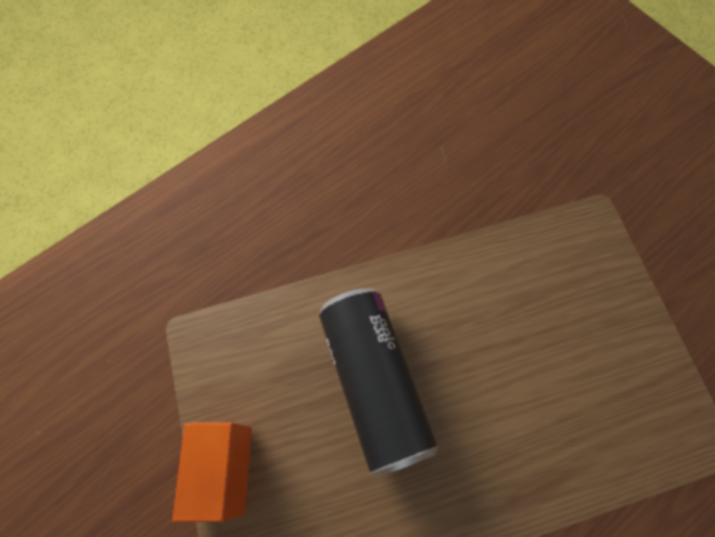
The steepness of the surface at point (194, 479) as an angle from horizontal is 0°.
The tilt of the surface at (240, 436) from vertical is 0°.
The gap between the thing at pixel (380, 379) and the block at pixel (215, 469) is 0.078 m.
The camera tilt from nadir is 21°.
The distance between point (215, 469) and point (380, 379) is 0.127 m.
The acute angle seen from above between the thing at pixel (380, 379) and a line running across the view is 71°.
